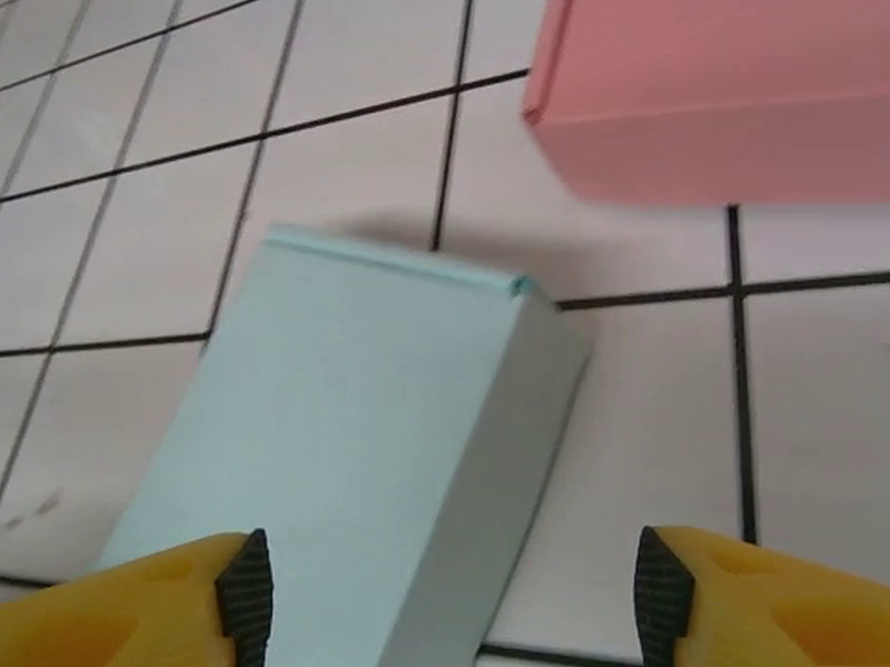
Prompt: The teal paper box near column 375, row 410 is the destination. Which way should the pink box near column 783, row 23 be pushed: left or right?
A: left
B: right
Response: A

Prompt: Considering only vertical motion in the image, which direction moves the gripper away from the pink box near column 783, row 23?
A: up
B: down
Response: B

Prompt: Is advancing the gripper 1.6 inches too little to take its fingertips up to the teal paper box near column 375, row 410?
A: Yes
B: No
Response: A

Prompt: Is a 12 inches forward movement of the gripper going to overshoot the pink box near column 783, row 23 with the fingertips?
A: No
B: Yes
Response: B

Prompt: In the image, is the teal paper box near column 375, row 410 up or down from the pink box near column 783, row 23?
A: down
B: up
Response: A

